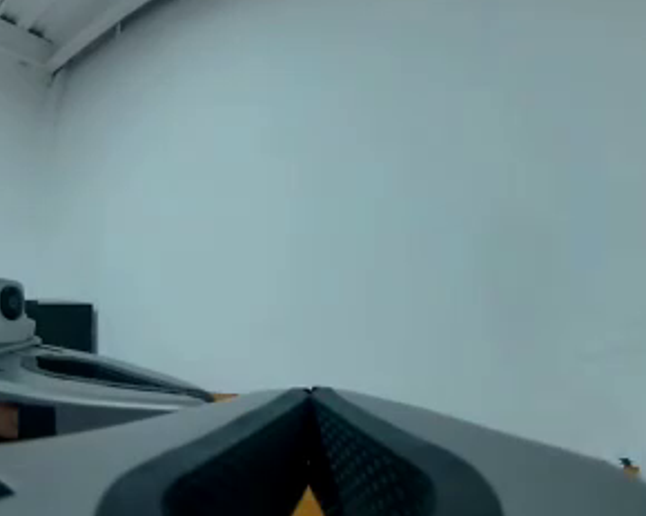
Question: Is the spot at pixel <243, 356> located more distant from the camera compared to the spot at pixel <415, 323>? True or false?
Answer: true

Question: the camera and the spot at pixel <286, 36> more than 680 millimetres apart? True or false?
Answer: true

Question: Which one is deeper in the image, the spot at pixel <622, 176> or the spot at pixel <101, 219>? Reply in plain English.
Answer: The spot at pixel <101, 219> is the farther one.

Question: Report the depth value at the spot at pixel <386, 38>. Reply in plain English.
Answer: It's roughly 996 millimetres from the lens.

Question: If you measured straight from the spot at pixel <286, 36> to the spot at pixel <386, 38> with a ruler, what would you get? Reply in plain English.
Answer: It comes to 424 millimetres.

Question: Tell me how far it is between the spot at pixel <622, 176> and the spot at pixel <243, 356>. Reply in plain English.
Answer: That's roughly 1285 millimetres.

